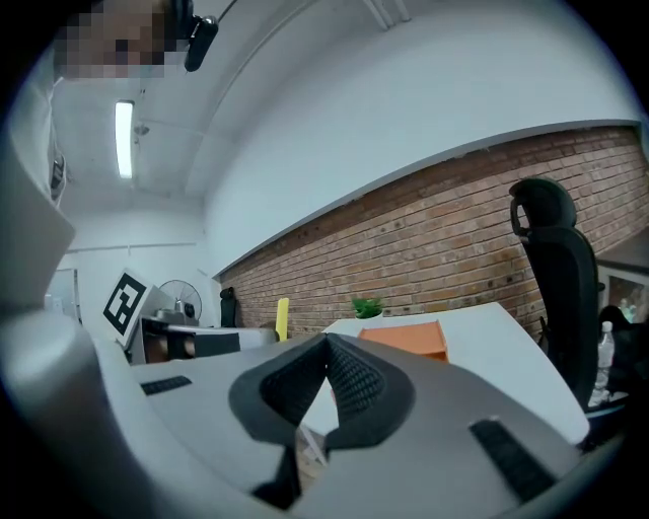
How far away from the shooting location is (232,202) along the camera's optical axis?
174.4cm

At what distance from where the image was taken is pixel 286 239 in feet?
4.423

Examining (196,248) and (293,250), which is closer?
(293,250)

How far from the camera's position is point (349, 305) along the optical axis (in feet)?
3.297

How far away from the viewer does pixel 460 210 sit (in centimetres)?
59.7

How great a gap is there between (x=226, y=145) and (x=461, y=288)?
3158mm

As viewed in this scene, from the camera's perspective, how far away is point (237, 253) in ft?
5.571

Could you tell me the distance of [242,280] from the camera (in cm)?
197.6

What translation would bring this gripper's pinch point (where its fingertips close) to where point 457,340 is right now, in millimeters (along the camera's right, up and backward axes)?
(413, -197, -247)

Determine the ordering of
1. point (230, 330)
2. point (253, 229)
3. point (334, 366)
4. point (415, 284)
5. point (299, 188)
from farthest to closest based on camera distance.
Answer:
1. point (253, 229)
2. point (299, 188)
3. point (415, 284)
4. point (230, 330)
5. point (334, 366)

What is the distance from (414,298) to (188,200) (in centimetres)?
415.5

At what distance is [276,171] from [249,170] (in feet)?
1.791

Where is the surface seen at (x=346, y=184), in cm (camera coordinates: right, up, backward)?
(11.6, 42.1, -81.8)

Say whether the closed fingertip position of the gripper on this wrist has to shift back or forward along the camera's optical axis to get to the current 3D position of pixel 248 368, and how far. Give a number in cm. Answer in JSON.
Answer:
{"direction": "back", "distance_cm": 5.4}

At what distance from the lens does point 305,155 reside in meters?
0.981

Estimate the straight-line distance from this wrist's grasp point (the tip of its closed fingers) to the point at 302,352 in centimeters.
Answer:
3.1

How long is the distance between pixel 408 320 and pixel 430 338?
12.59 inches

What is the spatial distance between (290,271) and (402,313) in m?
0.947

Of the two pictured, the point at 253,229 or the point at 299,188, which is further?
the point at 253,229

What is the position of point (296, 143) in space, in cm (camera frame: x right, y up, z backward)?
(-22.9, 91.0, -103.0)

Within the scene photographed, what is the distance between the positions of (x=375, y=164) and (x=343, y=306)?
897mm

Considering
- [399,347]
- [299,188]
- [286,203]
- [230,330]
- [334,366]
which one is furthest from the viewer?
[286,203]

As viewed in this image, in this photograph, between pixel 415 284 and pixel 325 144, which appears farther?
pixel 325 144

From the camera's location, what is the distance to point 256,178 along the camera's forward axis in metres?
1.385

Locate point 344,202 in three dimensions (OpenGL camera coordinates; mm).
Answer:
(114, 352, -912)

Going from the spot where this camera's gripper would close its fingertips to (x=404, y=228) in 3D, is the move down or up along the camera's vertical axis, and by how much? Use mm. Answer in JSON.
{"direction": "up", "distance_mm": 219}

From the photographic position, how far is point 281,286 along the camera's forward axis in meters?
1.437
